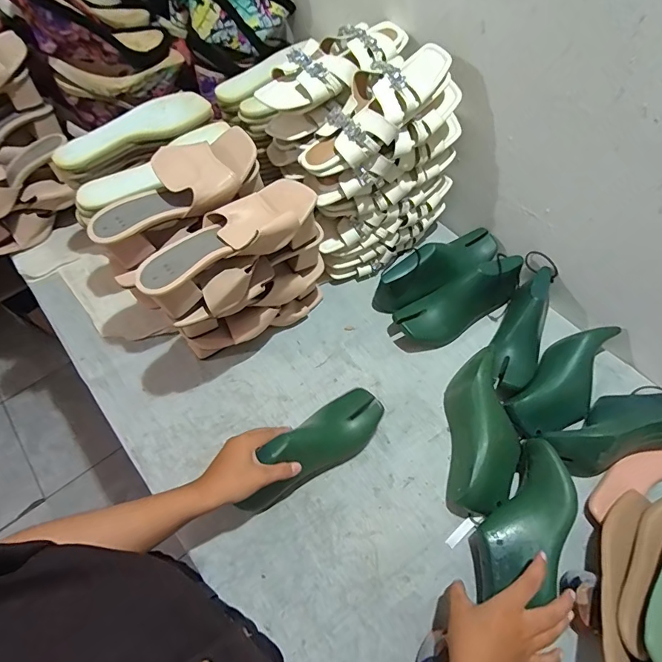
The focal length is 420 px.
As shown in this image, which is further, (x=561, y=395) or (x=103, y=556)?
(x=561, y=395)

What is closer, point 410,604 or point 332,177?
point 410,604

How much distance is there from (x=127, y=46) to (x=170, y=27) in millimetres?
94

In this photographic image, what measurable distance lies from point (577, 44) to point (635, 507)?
0.56 meters

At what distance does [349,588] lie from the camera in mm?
524

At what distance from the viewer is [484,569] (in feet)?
1.65

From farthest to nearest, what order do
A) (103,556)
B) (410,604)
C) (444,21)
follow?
(444,21), (410,604), (103,556)

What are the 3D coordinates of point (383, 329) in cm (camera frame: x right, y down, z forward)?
(8.9, -0.3, 71.1)

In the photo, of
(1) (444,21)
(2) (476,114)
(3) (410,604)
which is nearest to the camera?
(3) (410,604)

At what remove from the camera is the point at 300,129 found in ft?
2.08

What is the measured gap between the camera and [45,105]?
0.73 m

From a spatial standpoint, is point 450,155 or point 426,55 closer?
point 426,55

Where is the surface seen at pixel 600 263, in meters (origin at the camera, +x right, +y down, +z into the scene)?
(0.396, -0.100, 0.618)

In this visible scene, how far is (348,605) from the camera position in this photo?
51.5 cm

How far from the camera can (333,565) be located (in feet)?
1.76

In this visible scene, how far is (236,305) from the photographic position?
0.55 meters

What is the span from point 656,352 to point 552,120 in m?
0.37

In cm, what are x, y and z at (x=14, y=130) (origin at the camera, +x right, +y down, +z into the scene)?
(-54.5, -34.5, 72.4)

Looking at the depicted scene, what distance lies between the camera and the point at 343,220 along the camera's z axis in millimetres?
681

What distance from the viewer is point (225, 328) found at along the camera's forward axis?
0.61 metres

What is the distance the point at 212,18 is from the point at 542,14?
1.784 ft

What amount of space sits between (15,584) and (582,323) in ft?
2.46

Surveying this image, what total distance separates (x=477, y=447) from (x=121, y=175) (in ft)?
2.03
